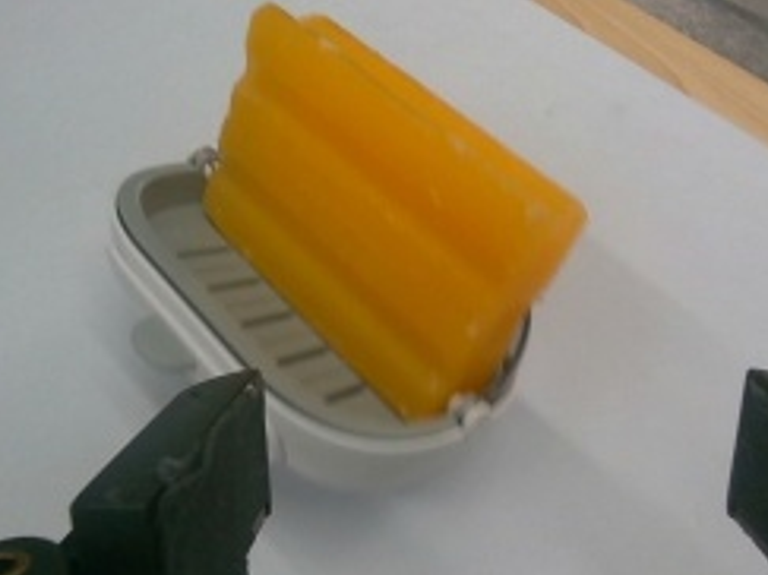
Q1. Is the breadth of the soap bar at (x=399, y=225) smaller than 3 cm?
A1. No.

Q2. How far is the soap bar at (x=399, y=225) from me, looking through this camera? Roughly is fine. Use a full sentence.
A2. The soap bar at (x=399, y=225) sits 18 cm from the camera.

